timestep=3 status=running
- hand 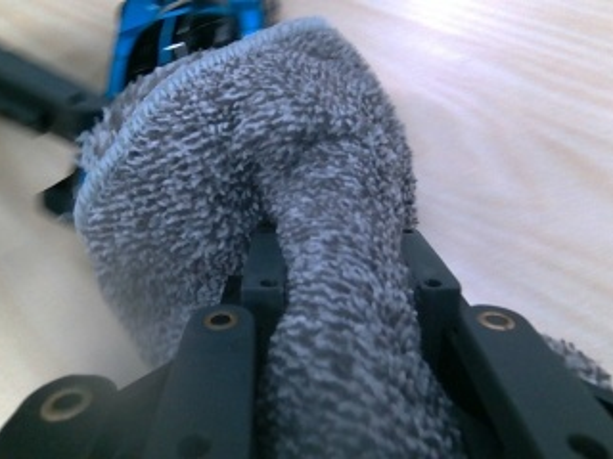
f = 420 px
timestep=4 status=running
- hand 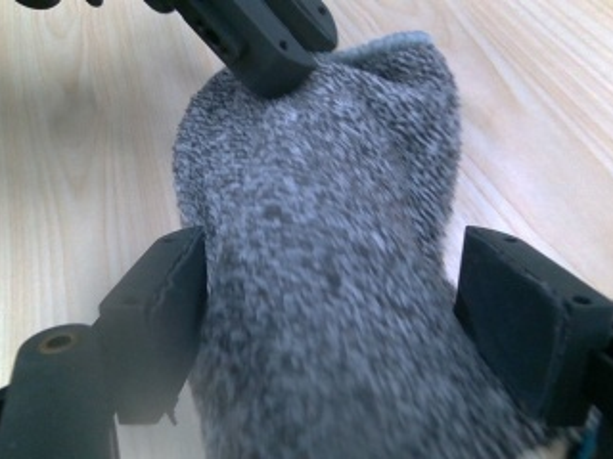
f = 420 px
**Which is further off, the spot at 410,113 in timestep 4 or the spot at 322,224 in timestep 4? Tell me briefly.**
The spot at 410,113 in timestep 4 is further.

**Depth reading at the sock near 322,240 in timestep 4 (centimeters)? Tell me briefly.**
Its depth is about 7.9 cm.

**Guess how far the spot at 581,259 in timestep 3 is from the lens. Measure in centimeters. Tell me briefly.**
11.5 cm, roughly.

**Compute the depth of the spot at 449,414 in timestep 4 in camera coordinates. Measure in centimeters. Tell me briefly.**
Roughly 6.3 cm.

